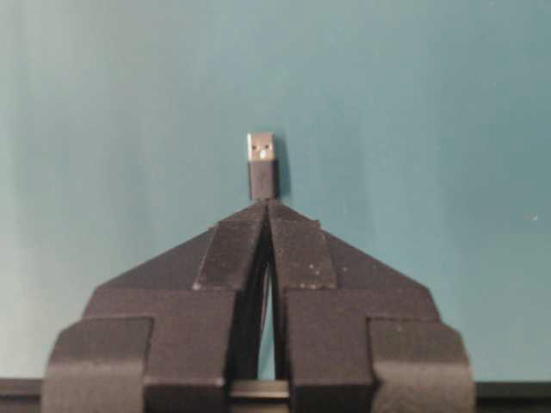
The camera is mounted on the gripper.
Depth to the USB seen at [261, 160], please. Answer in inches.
I'd estimate 9.2 inches.

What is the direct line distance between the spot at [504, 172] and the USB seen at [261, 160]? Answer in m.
0.101 meters or so.

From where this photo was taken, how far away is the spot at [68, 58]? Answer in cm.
I'd say 25.8 centimeters.

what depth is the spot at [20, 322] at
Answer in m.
It's 0.255 meters away.

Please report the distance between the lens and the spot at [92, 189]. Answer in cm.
25.3 centimeters.

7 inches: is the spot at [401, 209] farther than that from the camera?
Yes

